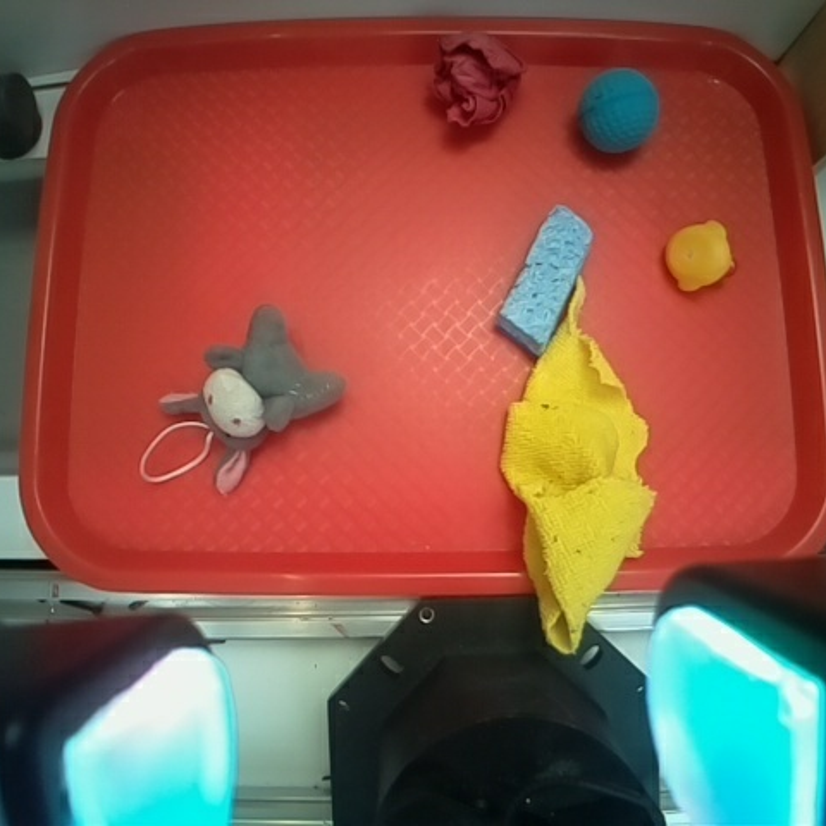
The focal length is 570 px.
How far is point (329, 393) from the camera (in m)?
0.271
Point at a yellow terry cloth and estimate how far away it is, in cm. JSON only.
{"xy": [577, 467], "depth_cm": 25.3}
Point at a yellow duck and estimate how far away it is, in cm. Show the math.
Position in the image: (697, 257)
Edges: (666, 267), (729, 246)
Size in the image = √((729 − 666)² + (267 − 246)²) = 66 px
Real size ≈ 3.2 cm
Distance from the camera = focal length × real size ÷ size in the image = 570 × 3.2 ÷ 66 = 27.6 cm
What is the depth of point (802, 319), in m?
0.288
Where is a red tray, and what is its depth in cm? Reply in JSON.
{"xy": [269, 104], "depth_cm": 29.9}
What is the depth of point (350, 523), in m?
0.279
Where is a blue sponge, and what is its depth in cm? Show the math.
Position in the image: (546, 281)
Edges: (516, 341), (579, 215)
Size in the image = √((579 − 516)² + (341 − 215)²) = 141 px
Real size ≈ 6.8 cm
Distance from the camera = focal length × real size ÷ size in the image = 570 × 6.8 ÷ 141 = 27.5 cm
